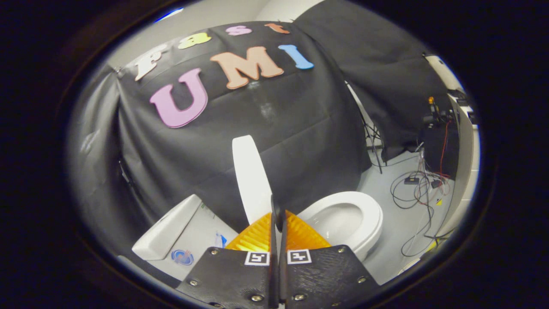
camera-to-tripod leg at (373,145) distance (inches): 42.2
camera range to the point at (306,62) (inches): 29.4
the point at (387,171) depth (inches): 37.4
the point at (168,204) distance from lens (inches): 20.0
